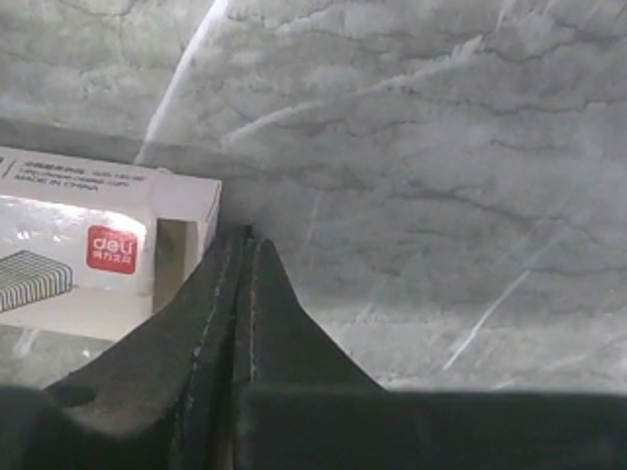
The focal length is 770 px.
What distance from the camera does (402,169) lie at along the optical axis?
137 mm

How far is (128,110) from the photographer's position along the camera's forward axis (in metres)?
0.131

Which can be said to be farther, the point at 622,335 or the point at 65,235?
the point at 622,335

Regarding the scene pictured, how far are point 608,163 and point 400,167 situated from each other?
0.036m

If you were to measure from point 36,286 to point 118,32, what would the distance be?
48 mm

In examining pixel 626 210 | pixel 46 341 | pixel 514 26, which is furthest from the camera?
pixel 46 341

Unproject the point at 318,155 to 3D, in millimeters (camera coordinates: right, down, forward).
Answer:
(1, -14, 136)

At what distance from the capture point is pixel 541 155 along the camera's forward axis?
134 millimetres

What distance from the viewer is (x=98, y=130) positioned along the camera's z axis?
0.134 m

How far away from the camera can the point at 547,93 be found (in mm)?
127

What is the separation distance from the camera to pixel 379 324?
0.162 meters

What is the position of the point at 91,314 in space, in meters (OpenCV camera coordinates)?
(-0.040, 0.014, 0.139)

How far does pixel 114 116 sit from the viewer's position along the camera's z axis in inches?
5.21

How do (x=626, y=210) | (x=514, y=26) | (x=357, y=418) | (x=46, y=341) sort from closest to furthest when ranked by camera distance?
(x=357, y=418) → (x=514, y=26) → (x=626, y=210) → (x=46, y=341)

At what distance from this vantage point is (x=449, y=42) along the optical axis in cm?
12.1

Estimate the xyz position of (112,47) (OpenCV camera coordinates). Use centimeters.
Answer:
(-3.3, -3.1, 12.4)

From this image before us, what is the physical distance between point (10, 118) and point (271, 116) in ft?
0.153

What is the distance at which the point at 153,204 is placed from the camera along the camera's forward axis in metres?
0.130

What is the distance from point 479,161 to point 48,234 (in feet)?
0.248

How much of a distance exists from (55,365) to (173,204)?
6.4 cm

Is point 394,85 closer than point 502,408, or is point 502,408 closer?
point 502,408

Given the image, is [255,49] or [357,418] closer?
[357,418]

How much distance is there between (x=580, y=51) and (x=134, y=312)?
3.44 inches
